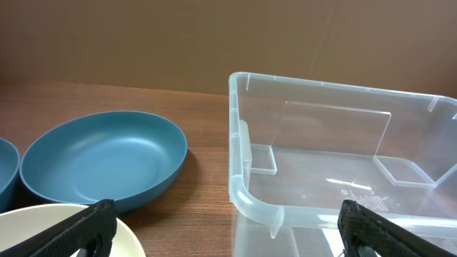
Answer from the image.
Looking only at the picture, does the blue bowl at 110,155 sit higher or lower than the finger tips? Higher.
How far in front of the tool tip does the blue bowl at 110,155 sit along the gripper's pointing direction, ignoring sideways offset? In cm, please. 23.6 cm.
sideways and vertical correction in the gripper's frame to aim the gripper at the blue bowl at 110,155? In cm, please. 18.6 cm left, 12.5 cm down.
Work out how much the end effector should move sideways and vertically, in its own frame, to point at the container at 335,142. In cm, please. 19.8 cm right, 13.8 cm down.
